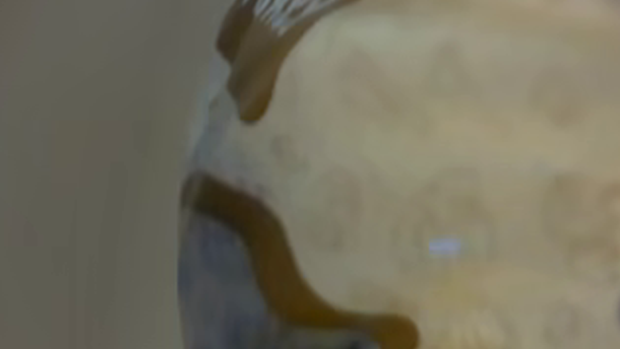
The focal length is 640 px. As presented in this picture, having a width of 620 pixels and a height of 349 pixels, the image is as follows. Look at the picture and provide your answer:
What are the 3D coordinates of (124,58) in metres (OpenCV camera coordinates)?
(-0.060, -0.037, 0.207)

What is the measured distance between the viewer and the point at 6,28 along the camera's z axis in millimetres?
192

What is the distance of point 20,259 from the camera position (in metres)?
0.22

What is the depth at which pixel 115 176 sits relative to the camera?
0.730 ft

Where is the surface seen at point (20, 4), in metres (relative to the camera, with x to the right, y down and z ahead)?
(-0.086, -0.050, 0.190)

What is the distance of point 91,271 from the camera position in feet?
0.77

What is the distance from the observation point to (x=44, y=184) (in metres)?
0.21

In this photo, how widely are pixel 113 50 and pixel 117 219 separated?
6.1 cm

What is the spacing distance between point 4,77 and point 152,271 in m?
0.09

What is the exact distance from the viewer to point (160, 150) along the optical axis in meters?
0.22

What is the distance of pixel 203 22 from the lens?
0.21 m

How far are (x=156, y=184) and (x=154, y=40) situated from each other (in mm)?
51

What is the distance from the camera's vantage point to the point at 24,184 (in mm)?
212

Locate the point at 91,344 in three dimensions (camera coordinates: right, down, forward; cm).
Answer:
(-8.7, 6.7, 24.7)

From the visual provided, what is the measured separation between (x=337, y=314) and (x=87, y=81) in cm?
17.4

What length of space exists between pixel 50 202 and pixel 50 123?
0.094 ft

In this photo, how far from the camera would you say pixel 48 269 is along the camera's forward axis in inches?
8.97
